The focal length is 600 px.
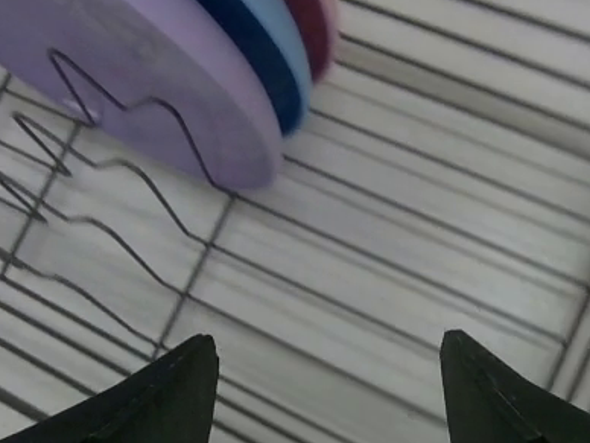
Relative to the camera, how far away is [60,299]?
37.3cm

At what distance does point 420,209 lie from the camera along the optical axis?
330 mm

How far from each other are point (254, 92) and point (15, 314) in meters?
0.235

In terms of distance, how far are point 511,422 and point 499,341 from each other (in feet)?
0.772

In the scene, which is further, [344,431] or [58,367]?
[58,367]

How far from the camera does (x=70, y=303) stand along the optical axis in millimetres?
370

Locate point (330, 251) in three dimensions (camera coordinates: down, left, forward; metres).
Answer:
(0.017, -0.020, 0.337)

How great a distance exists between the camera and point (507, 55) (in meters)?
0.335

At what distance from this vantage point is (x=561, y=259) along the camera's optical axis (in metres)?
0.305

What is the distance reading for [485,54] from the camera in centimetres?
34.1

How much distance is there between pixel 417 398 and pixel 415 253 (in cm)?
7.8

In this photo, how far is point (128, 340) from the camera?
35.6 cm

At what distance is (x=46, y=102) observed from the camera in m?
0.406

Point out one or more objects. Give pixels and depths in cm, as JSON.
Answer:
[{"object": "plates", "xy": [225, 116], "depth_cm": 24.3}]

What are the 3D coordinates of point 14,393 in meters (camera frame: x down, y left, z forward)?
(0.103, 0.167, 0.366)

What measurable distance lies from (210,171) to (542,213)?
178 millimetres

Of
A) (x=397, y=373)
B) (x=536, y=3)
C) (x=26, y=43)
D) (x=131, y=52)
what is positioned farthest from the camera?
(x=536, y=3)

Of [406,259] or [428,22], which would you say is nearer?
[406,259]
